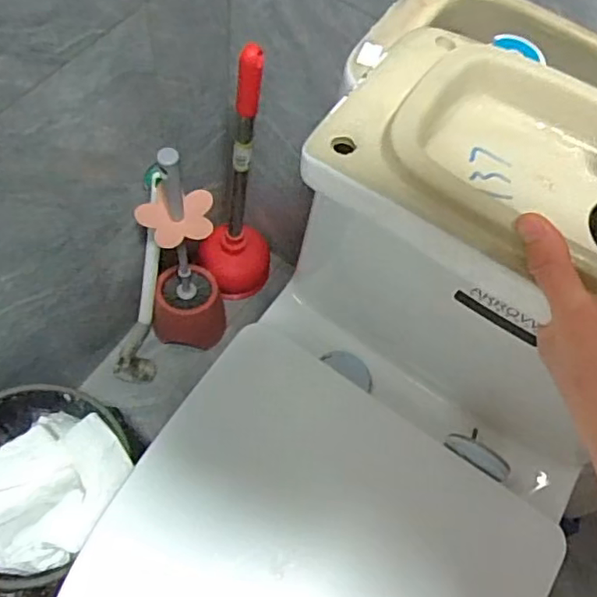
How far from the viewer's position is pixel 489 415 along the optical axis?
2.118 feet

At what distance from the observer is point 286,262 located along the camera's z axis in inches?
43.85

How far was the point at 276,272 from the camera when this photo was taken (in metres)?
1.125

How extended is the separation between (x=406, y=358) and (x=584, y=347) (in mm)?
403

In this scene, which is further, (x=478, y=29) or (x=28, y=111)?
(x=28, y=111)

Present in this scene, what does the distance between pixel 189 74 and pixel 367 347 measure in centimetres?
40.8

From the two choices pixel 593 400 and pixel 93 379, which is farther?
pixel 93 379

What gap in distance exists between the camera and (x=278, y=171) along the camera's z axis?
0.951 metres

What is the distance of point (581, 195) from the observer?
0.365 meters

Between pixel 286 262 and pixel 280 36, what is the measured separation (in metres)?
0.458

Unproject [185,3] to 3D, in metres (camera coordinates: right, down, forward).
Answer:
(-0.125, -0.327, 0.658)

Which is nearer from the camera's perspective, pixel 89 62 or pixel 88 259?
pixel 89 62

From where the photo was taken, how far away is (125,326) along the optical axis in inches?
40.63

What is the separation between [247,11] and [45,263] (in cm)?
39.3

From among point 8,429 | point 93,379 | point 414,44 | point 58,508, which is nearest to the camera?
point 414,44

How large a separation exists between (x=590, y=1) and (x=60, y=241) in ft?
1.979

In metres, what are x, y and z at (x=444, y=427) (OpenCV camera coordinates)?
(0.159, 0.140, 0.646)

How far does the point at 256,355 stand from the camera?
605mm

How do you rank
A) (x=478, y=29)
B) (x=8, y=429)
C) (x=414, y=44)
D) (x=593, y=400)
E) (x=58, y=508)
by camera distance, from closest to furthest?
(x=593, y=400) → (x=414, y=44) → (x=478, y=29) → (x=58, y=508) → (x=8, y=429)

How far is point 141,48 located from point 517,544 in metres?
0.635

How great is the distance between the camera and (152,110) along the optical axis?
28.52 inches

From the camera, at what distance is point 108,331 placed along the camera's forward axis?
1.011 metres

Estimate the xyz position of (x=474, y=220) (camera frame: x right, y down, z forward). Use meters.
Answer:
(0.092, -0.041, 0.310)
